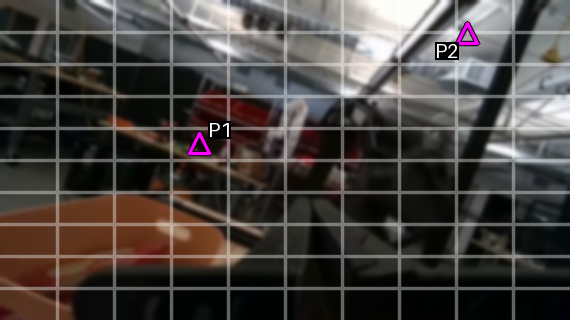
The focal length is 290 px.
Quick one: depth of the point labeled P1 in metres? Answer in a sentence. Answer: It's roughly 3.39m from the lens.
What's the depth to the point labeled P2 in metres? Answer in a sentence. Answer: It's 3.03m away.
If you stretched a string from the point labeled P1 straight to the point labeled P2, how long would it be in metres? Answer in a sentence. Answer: They're about 3.19m apart.
